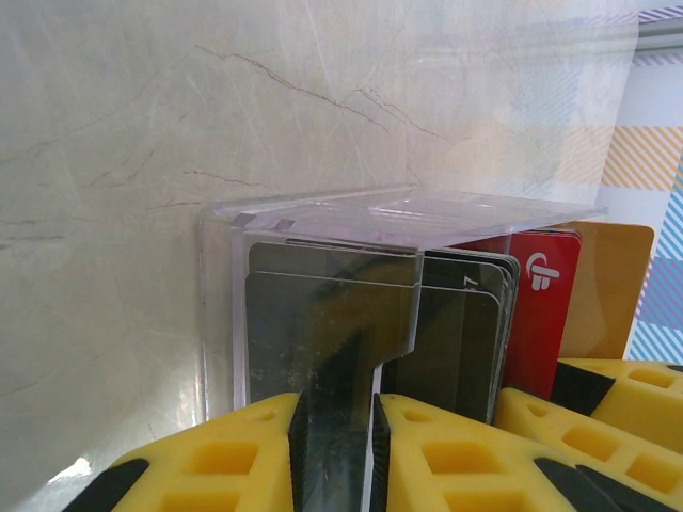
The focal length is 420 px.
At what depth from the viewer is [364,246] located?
0.09m

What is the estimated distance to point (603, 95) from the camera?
17.14 inches

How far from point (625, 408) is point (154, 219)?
13.1 centimetres

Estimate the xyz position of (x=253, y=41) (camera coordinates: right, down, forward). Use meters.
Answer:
(-0.019, -0.049, 0.094)

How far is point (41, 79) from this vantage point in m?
0.07

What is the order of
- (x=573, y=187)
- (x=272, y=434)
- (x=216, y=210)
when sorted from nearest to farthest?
(x=272, y=434) < (x=216, y=210) < (x=573, y=187)

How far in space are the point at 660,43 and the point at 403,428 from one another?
716 mm

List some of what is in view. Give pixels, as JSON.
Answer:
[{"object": "clear rack", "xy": [427, 213]}]

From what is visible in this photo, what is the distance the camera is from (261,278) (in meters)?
0.09

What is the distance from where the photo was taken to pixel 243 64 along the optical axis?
9.4 centimetres

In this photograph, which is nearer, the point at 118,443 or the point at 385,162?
the point at 118,443

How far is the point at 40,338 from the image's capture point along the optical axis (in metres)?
0.07

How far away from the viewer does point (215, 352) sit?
0.342 ft

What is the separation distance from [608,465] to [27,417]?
0.367ft

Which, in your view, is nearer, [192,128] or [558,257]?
[192,128]

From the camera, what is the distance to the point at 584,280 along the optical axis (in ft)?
0.42

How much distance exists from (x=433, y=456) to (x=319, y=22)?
10.4 cm

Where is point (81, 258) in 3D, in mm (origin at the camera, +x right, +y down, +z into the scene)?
(-46, 0, 76)
